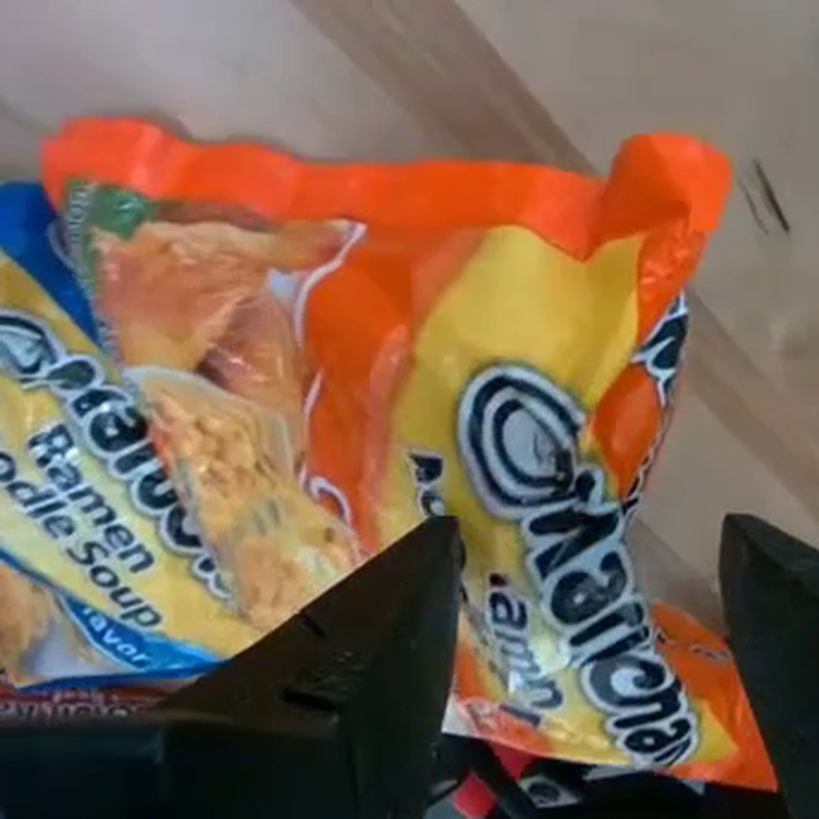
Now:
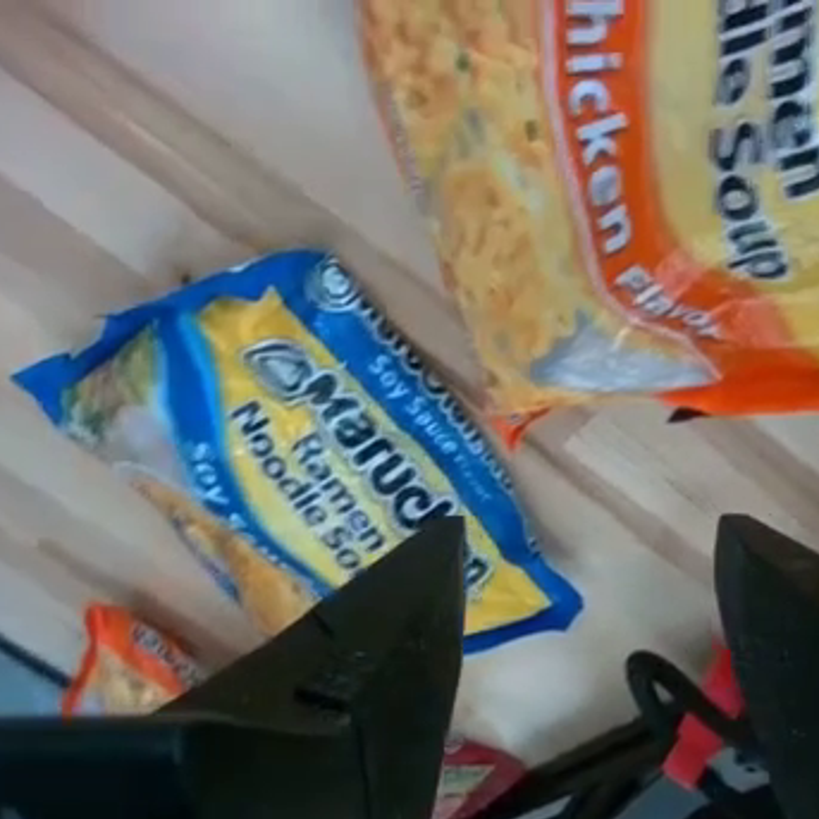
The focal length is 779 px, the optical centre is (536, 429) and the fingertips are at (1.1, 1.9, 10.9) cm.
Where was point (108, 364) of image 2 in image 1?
out of view
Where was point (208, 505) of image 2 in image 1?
out of view
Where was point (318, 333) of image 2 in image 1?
[68, 305]
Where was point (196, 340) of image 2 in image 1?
out of view
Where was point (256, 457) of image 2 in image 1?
out of view
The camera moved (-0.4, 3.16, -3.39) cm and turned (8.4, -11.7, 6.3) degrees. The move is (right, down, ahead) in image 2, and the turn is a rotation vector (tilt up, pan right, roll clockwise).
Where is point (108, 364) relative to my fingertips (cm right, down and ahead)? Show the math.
Match in image 1: out of view, so can't triangulate
Estimated depth ~ 21.8 cm
Right of the camera = (x - centre x) * depth / focal length = (108 - 536) * 21.8 / 779 = -12.0 cm
Down from the camera = (y - centre y) * depth / focal length = (364 - 429) * 21.8 / 779 = -1.8 cm
Offset = (right, down, depth) - fingertips = (-12.0, -1.8, 21.8) - (1.1, 1.9, 10.9) = (-13.1, -3.7, 10.9) cm
Between the fingers? no
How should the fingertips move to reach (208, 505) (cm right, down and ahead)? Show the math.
Match in image 1: out of view, so can't triangulate
Estimated depth ~ 21.9 cm
Right of the camera = (x - centre x) * depth / focal length = (208 - 536) * 21.9 / 779 = -9.2 cm
Down from the camera = (y - centre y) * depth / focal length = (505 - 429) * 21.9 / 779 = 2.1 cm
Offset = (right, down, depth) - fingertips = (-9.2, 2.1, 21.9) - (1.1, 1.9, 10.9) = (-10.3, 0.2, 11.0) cm
Between the fingers? no
